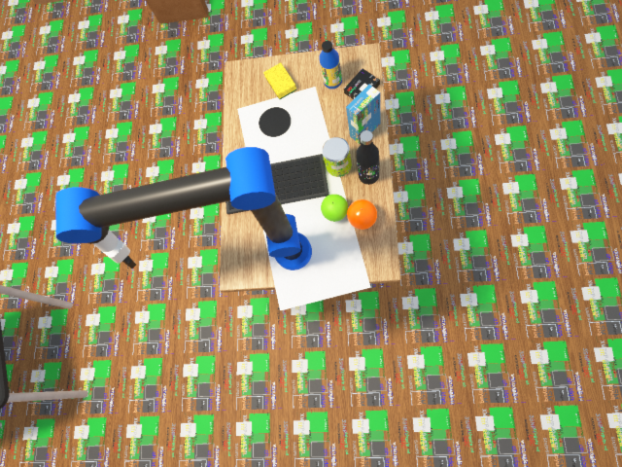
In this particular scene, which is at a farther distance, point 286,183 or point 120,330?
point 120,330

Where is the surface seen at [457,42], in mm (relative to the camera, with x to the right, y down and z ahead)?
(660, -862, 2158)

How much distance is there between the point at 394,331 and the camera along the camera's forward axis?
1.833 m

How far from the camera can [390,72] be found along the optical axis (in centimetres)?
216.2

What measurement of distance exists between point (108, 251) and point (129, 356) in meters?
1.060

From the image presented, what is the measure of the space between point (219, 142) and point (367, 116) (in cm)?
105.5

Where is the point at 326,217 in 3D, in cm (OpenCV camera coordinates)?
(4.1, -4.4, 130.4)

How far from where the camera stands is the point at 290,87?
1454 mm

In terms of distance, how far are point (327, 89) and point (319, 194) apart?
0.352m

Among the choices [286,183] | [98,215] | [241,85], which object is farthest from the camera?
[241,85]

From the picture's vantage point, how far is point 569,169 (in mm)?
1918

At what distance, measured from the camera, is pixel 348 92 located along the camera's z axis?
1432 millimetres

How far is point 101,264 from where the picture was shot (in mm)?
2089

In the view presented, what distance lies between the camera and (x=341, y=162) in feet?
4.233

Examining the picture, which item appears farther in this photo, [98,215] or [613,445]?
[613,445]

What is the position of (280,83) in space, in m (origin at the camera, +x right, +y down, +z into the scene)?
(-0.094, -0.460, 1.463)

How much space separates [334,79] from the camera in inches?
55.98

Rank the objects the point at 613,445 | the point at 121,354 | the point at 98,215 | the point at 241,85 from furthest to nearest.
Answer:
the point at 121,354 → the point at 613,445 → the point at 241,85 → the point at 98,215

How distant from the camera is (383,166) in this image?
1370 mm

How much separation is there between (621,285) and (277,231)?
143.0 centimetres

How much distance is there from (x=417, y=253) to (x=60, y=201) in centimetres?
135.5

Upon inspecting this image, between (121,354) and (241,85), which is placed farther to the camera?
(121,354)

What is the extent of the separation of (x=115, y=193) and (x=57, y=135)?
67.72 inches
